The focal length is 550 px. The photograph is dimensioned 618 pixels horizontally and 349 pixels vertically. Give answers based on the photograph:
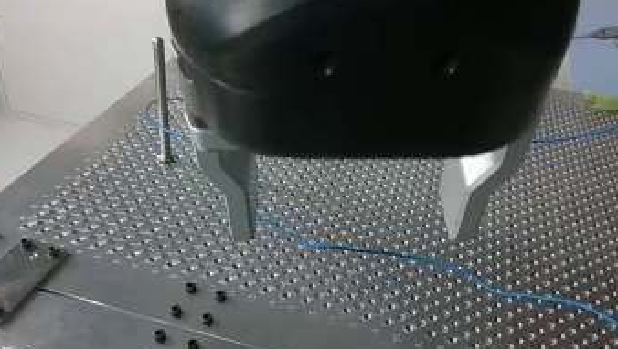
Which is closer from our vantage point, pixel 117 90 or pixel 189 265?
pixel 189 265

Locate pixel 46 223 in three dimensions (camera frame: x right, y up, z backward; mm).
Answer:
(-274, -52, -582)

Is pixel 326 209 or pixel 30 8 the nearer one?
pixel 326 209

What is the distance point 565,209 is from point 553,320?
0.206m

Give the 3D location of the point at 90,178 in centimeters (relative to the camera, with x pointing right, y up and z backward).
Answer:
(-25.6, -0.5, -65.4)

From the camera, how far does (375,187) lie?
69.6cm

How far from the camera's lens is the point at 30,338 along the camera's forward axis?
18.13 inches

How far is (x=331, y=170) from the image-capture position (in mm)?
716

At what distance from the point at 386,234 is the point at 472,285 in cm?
10.8

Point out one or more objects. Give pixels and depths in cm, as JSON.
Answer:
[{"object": "black plate", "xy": [4, 280], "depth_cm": 50.4}, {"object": "upright post", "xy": [161, 101], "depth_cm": 65.3}]

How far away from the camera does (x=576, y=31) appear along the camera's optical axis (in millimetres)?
1243

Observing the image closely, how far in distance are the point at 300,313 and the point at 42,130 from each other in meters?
1.719

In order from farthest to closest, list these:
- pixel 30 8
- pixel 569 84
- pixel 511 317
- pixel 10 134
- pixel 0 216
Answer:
pixel 10 134 > pixel 30 8 > pixel 569 84 > pixel 0 216 > pixel 511 317

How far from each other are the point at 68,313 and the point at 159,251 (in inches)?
4.20

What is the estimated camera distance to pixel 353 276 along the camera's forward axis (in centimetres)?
56.0

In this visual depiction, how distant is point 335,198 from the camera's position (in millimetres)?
669

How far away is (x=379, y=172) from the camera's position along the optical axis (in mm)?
724

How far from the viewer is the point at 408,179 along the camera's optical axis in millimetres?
717
